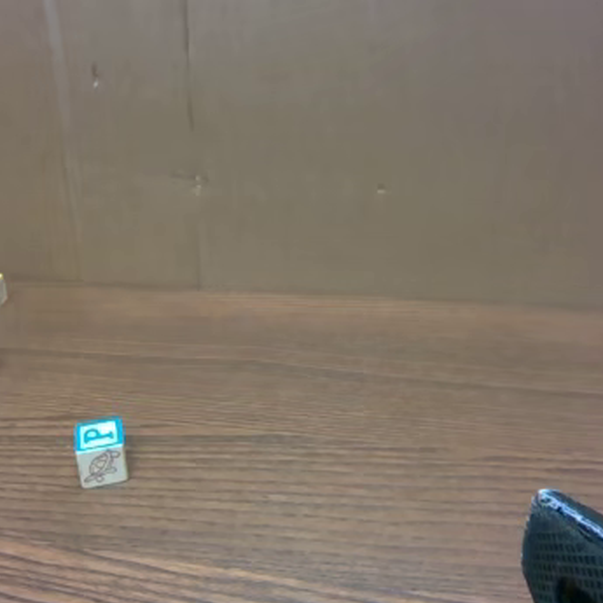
### Can u tell how long the blue-lettered cream block near column 98, row 436 is
0.041 meters.

### Jaw opening for the blue-lettered cream block near column 98, row 436?
0.029 meters.

### How far into the scene is the blue-lettered cream block near column 98, row 436, counting from the camera?
0.366 meters.

